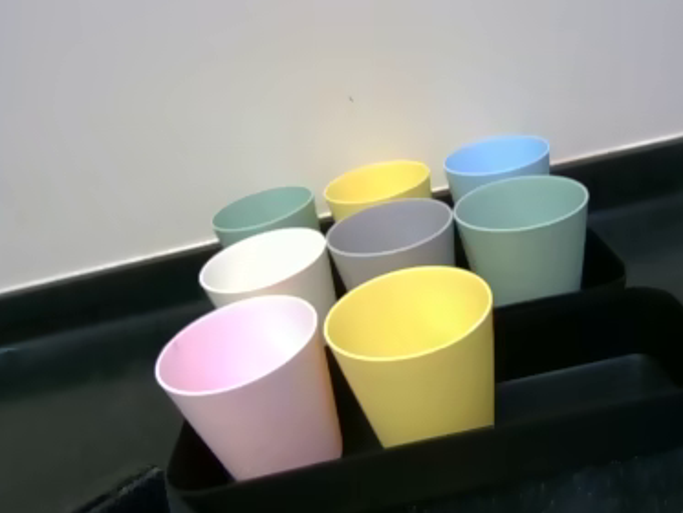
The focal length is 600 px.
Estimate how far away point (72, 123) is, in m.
0.47
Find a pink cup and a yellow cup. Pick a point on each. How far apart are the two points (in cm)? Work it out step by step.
Pink cup: at (242, 361), depth ~ 30.6 cm
Yellow cup: at (409, 323), depth ~ 30.4 cm
Gap across the image ~ 8.8 cm
Depth gap = 30.6 - 30.4 = 0.2 cm
Distance = sqrt(gap across the image**2 + depth gap**2) = sqrt(8.8**2 + 0.2**2) = 8.8 cm
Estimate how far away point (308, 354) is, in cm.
26.4
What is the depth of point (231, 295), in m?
0.33
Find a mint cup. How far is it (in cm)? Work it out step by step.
Position in the image: (508, 237)
Edges: (465, 250), (585, 226)
Size in the image = sqrt((585 - 465)**2 + (250 - 226)**2) = 122 px
Physical size ~ 6.9 cm
Distance from the camera = focal length * physical size / size in the image = 600 * 6.9 / 122 = 33.9 cm
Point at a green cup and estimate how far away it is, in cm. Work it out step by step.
Position in the image: (279, 207)
Edges: (212, 224), (313, 205)
Size in the image = sqrt((313 - 212)**2 + (224 - 205)**2) = 103 px
Physical size ~ 8.0 cm
Distance from the camera = focal length * physical size / size in the image = 600 * 8.0 / 103 = 46.6 cm
